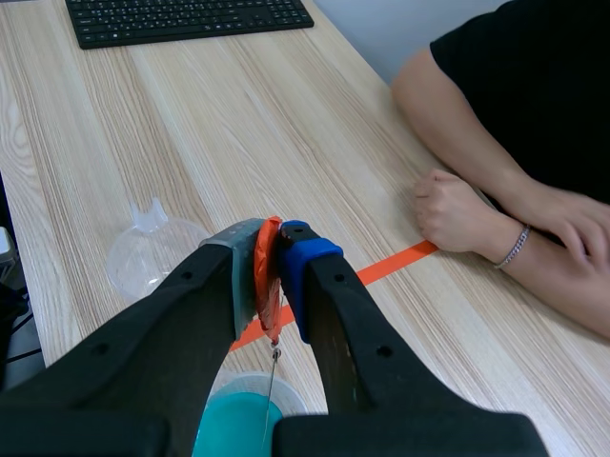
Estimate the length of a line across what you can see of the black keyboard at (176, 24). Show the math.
Actual size ≈ 40.7 cm
Opposite edges: (73, 24), (313, 24)
Size in pixels = 313 - 73 = 240 px
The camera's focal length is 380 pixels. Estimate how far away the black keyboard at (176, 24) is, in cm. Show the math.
Distance from the camera = focal length · actual size / size in pixels = 380 · 40.7 / 240 = 64.4 cm
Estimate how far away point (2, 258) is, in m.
0.398
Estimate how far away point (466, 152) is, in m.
0.500
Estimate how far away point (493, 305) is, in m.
0.473
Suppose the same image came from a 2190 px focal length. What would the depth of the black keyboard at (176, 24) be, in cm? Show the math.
Distance from the camera = focal length · actual size / size in pixels = 2190 · 40.7 / 240 = 371.4 cm
